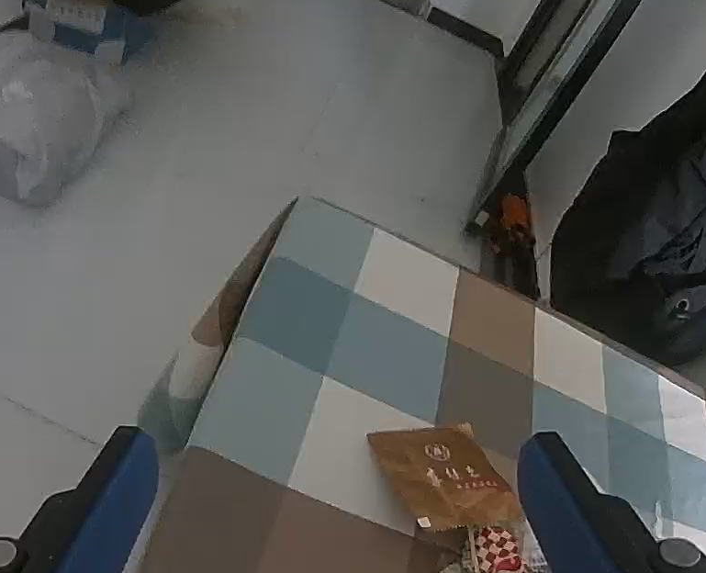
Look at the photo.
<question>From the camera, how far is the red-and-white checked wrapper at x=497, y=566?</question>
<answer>22.2 cm</answer>
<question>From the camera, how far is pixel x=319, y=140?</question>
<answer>124.1 cm</answer>
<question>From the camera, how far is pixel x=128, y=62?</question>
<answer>115.7 cm</answer>
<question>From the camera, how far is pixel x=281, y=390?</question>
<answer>25.9 cm</answer>
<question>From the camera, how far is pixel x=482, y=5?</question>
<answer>216.9 cm</answer>
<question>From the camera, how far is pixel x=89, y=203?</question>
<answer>84.6 cm</answer>
